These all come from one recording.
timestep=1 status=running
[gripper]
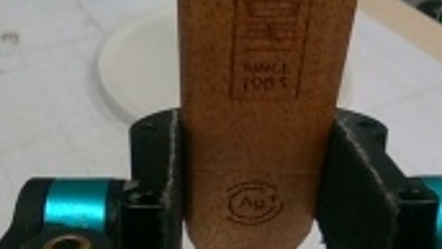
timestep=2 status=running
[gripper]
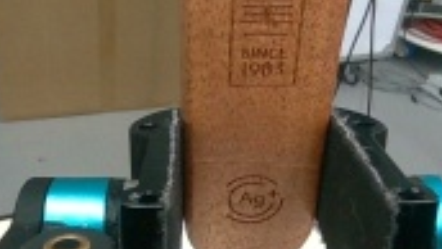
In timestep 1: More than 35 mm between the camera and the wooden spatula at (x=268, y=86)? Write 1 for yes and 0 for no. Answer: 1
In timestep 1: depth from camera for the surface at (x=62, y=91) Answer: ~431 mm
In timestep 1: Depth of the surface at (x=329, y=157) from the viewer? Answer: ~95 mm
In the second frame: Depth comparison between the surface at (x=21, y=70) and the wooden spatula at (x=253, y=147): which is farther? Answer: The surface at (x=21, y=70)
